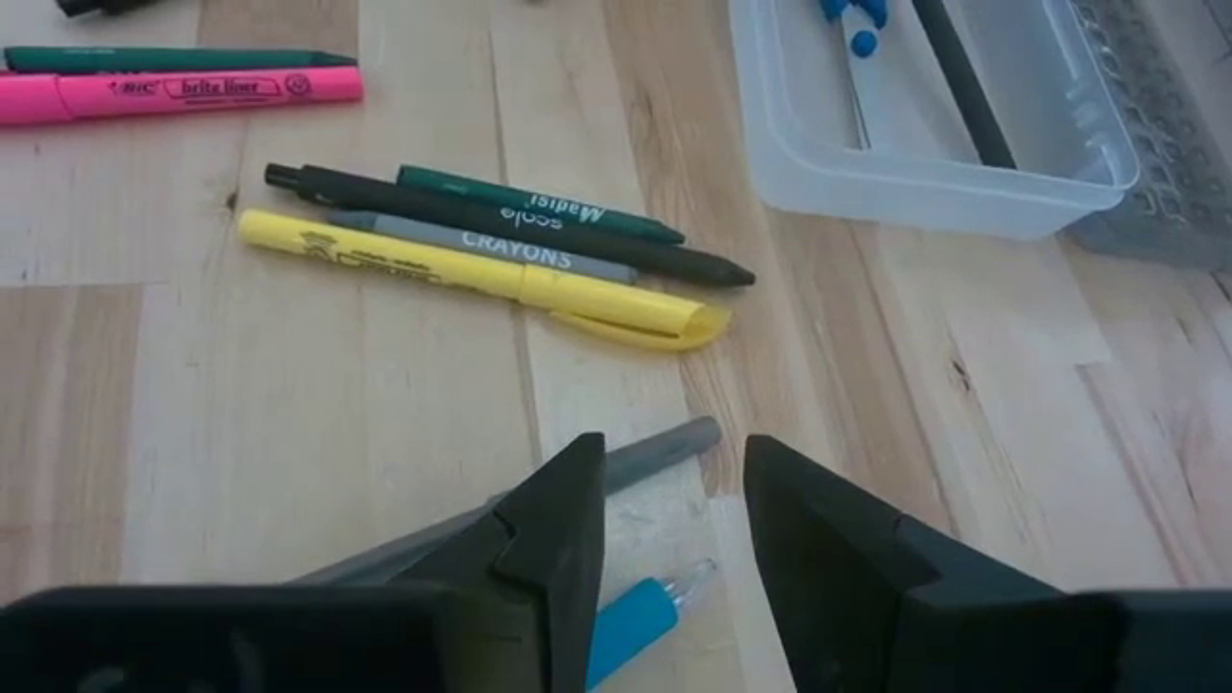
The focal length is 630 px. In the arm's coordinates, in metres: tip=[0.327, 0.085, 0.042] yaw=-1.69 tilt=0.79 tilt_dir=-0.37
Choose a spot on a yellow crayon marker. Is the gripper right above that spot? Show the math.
Yellow crayon marker: pixel (472, 276)
Spot straight below the gripper: (603, 510)
Offset right in the picture ~ -0.040 m
Offset up in the picture ~ 0.061 m
Picture right, in the arm's axes = (cos(yaw), sin(yaw)) = (cos(-1.69), sin(-1.69)) = (-0.119, -0.993)
Picture up, in the arm's axes = (-sin(yaw), cos(yaw)) = (0.993, -0.119)
Move = offset right * picture right + offset up * picture up = -0.040 * (-0.119, -0.993) + 0.061 * (0.993, -0.119) = (0.065, 0.032) m
Target = tip + move = (0.327, 0.085) + (0.065, 0.032) = (0.392, 0.117) m
Distance to move = sqrt(0.065**2 + 0.032**2) = 0.072 m
Lined up (within 0.02 m)? 0.072 >= 0.02, so no
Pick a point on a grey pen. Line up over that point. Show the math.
Grey pen: pixel (636, 457)
Spot straight below the gripper: (603, 510)
Offset right in the picture ~ 0.008 m
Offset up in the picture ~ 0.014 m
Picture right, in the arm's axes = (cos(yaw), sin(yaw)) = (cos(-1.69), sin(-1.69)) = (-0.119, -0.993)
Picture up, in the arm's axes = (-sin(yaw), cos(yaw)) = (0.993, -0.119)
Move = offset right * picture right + offset up * picture up = 0.008 * (-0.119, -0.993) + 0.014 * (0.993, -0.119) = (0.013, -0.010) m
Target = tip + move = (0.327, 0.085) + (0.013, -0.010) = (0.340, 0.075) m
Distance to move = sqrt(0.013**2 + (-0.010)**2) = 0.016 m
Lined up before moving (within 0.02 m)? 0.016 < 0.02, so yes
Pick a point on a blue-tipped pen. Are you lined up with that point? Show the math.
Blue-tipped pen: pixel (636, 620)
Spot straight below the gripper: (603, 510)
Offset right in the picture ~ 0.006 m
Offset up in the picture ~ -0.026 m
Picture right, in the arm's axes = (cos(yaw), sin(yaw)) = (cos(-1.69), sin(-1.69)) = (-0.119, -0.993)
Picture up, in the arm's axes = (-sin(yaw), cos(yaw)) = (0.993, -0.119)
Move = offset right * picture right + offset up * picture up = 0.006 * (-0.119, -0.993) + (-0.026) * (0.993, -0.119) = (-0.027, -0.003) m
Target = tip + move = (0.327, 0.085) + (-0.027, -0.003) = (0.300, 0.082) m
Distance to move = sqrt((-0.027)**2 + (-0.003)**2) = 0.027 m
Lined up (within 0.02 m)? 0.027 >= 0.02, so no
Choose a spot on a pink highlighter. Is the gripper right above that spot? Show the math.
Pink highlighter: pixel (183, 87)
Spot straight below the gripper: (603, 510)
Offset right in the picture ~ -0.123 m
Offset up in the picture ~ 0.108 m
Picture right, in the arm's axes = (cos(yaw), sin(yaw)) = (cos(-1.69), sin(-1.69)) = (-0.119, -0.993)
Picture up, in the arm's axes = (-sin(yaw), cos(yaw)) = (0.993, -0.119)
Move = offset right * picture right + offset up * picture up = -0.123 * (-0.119, -0.993) + 0.108 * (0.993, -0.119) = (0.122, 0.109) m
Target = tip + move = (0.327, 0.085) + (0.122, 0.109) = (0.449, 0.194) m
Distance to move = sqrt(0.122**2 + 0.109**2) = 0.164 m
Lined up (within 0.02 m)? 0.164 >= 0.02, so no
